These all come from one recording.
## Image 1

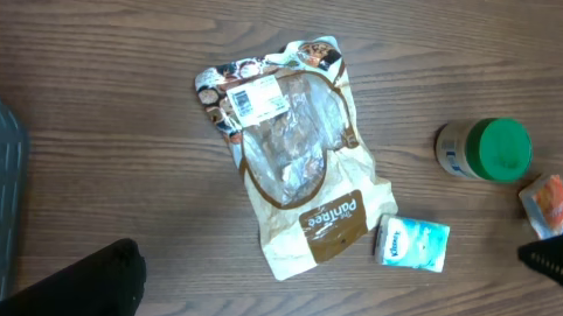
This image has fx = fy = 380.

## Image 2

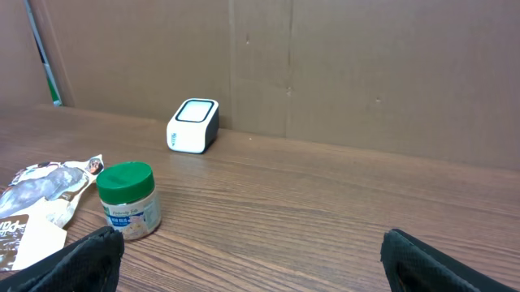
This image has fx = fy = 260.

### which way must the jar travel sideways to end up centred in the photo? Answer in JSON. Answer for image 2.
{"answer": "right"}

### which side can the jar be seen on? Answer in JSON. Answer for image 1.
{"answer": "right"}

